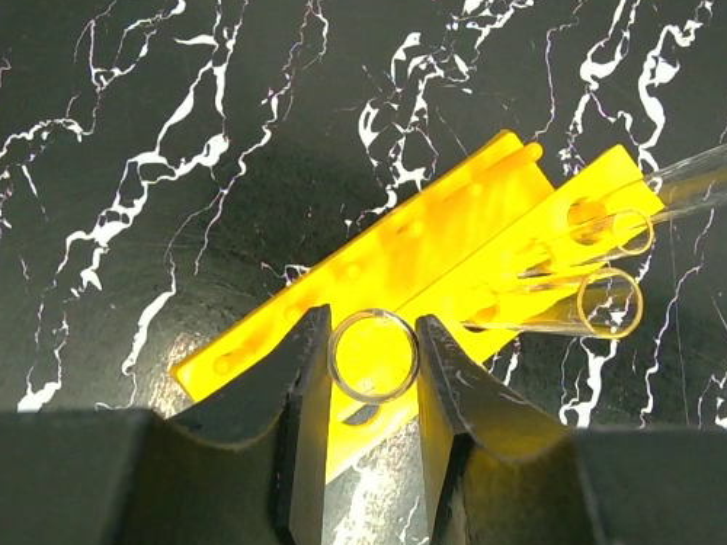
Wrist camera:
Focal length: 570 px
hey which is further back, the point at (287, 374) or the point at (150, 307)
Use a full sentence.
Given the point at (287, 374) and the point at (150, 307), the farther one from the lens is the point at (150, 307).
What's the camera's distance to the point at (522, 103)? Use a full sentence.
From the lens, the point at (522, 103) is about 13.5 inches away.
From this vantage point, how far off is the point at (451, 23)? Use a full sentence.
Measured from the camera, the point at (451, 23) is 13.4 inches away.
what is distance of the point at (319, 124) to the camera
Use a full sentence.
The picture puts the point at (319, 124) at a depth of 12.9 inches.
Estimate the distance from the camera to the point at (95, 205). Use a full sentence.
The point at (95, 205) is at a depth of 12.2 inches.
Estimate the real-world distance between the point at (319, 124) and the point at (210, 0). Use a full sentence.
The actual distance between the point at (319, 124) and the point at (210, 0) is close to 3.8 inches.
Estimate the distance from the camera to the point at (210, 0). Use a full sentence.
The point at (210, 0) lies at roughly 12.8 inches from the camera.
